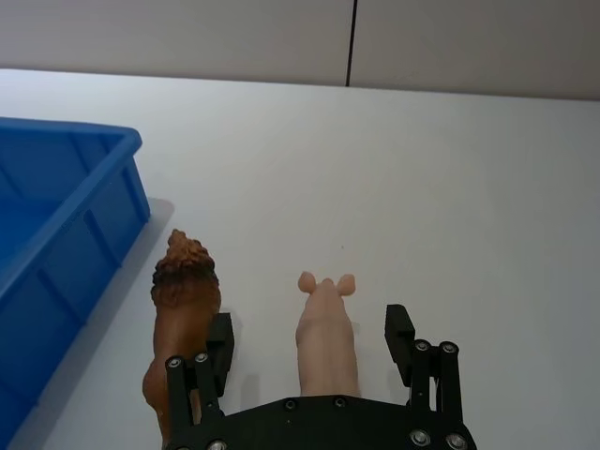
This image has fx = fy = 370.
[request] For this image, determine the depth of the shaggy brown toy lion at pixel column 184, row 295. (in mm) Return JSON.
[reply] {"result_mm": 177}
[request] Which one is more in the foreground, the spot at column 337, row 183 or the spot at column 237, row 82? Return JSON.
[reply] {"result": "spot at column 337, row 183"}
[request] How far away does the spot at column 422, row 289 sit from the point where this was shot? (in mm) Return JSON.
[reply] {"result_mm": 252}
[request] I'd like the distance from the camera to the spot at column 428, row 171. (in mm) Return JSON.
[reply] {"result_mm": 347}
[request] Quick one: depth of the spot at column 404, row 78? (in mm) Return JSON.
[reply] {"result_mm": 476}
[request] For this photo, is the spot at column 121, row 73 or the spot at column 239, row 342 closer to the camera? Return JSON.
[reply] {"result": "spot at column 239, row 342"}
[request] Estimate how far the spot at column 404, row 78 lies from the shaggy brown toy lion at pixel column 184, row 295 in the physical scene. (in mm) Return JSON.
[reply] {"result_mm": 421}
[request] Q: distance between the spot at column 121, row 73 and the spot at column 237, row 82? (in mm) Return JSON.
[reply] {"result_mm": 172}
